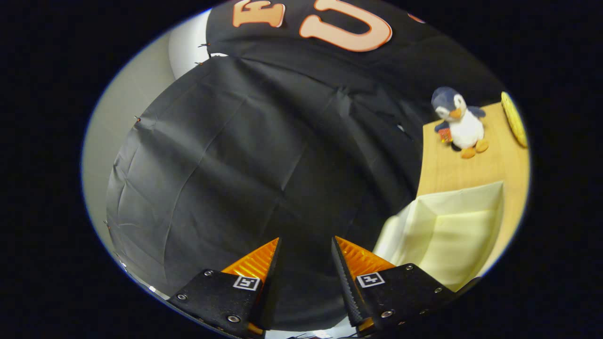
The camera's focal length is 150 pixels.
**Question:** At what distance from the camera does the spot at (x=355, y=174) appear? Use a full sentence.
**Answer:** Seen from the camera, the spot at (x=355, y=174) lies at a depth of 784 mm.

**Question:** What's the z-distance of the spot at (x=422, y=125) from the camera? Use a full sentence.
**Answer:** The distance between the lens and the spot at (x=422, y=125) is 660 mm.

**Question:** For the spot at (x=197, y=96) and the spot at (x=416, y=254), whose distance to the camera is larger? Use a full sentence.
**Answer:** Of the spot at (x=197, y=96) and the spot at (x=416, y=254), the more remote from the camera is the spot at (x=197, y=96).

